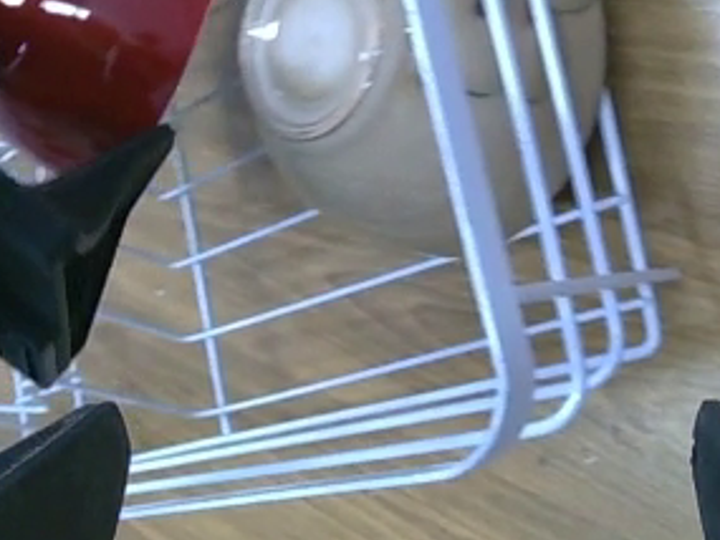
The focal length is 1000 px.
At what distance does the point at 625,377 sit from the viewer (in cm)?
29.5

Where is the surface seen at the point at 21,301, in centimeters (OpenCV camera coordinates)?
(-7.9, 0.8, 24.0)

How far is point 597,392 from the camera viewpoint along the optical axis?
30.2cm

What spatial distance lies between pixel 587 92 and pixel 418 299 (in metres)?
0.117

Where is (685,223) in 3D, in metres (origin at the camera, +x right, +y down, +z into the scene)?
(0.094, -0.013, 0.279)

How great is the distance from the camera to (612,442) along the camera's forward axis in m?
0.300

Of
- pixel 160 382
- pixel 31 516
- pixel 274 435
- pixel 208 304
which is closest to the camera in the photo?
pixel 31 516

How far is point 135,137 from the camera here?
28.9 cm

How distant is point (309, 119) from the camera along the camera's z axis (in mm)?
266

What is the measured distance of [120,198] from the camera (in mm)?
259

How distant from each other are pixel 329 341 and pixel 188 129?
123mm

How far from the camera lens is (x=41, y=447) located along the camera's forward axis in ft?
0.417

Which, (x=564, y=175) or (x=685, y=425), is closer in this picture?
(x=564, y=175)

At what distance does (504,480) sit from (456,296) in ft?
0.212

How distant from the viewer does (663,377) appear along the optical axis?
286mm

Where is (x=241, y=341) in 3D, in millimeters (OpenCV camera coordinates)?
(-49, 31, 424)

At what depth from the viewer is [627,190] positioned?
28.6 cm

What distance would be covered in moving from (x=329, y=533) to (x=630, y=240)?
181 mm

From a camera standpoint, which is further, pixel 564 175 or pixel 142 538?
pixel 142 538

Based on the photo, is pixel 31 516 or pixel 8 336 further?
pixel 8 336

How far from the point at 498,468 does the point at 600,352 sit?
60 millimetres

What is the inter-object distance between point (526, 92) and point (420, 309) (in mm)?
122

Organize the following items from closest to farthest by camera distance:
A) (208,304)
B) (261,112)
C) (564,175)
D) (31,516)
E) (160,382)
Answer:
(31,516) < (564,175) < (261,112) < (208,304) < (160,382)
